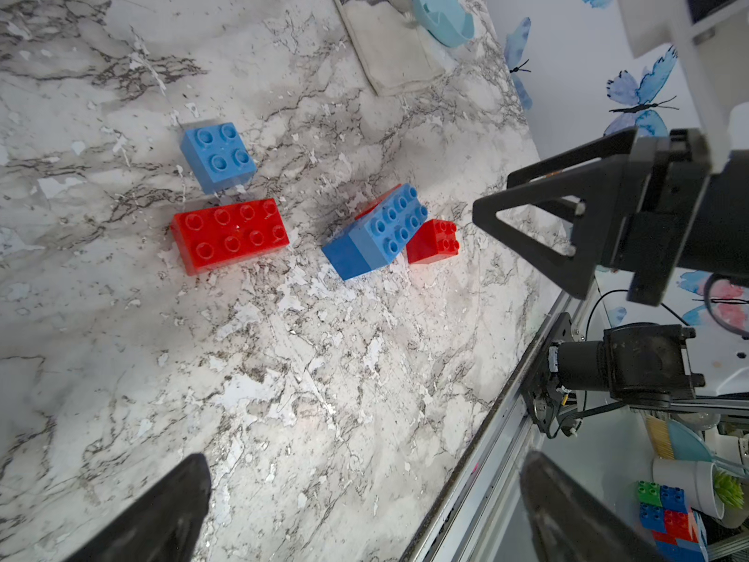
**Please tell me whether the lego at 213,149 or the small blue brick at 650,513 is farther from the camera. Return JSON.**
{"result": "small blue brick"}

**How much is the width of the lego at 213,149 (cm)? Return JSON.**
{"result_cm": 3.6}

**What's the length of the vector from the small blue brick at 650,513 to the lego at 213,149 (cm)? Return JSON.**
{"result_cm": 90.5}

